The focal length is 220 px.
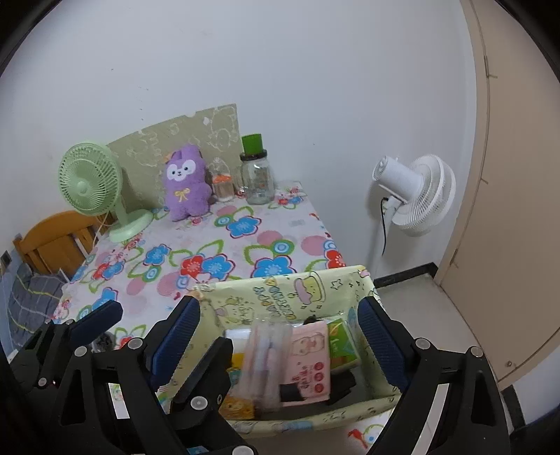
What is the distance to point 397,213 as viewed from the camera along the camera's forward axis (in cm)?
63.6

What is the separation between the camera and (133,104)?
0.461 metres

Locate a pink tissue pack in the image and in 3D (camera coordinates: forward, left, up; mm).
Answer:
[310,361], at (170, -29, -108)

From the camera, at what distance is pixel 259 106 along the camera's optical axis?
0.551 meters

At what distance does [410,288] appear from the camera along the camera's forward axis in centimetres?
112.8

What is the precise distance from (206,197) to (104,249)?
14.61 inches

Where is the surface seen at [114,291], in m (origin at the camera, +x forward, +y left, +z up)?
(0.359, 0.356, -0.111)

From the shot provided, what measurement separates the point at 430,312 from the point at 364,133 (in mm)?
1025

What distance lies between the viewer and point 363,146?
66.0cm

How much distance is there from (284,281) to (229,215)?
0.366 meters

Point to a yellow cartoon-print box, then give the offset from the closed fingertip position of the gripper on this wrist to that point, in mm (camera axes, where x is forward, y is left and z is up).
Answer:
(280, 298), offset (107, -1, -28)

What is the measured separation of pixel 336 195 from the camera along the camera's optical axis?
0.758m

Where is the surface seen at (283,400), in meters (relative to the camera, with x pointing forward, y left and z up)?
(0.145, -0.005, -0.135)

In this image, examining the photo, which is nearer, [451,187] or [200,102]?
[451,187]

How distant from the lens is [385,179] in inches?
22.28

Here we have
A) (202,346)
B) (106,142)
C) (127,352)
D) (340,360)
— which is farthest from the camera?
(106,142)

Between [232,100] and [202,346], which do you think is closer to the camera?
[202,346]

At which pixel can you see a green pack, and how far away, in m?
(341, 343), 0.180 m

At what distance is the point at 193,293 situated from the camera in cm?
21.8

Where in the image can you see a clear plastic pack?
(264,354)

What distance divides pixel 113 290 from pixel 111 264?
122mm
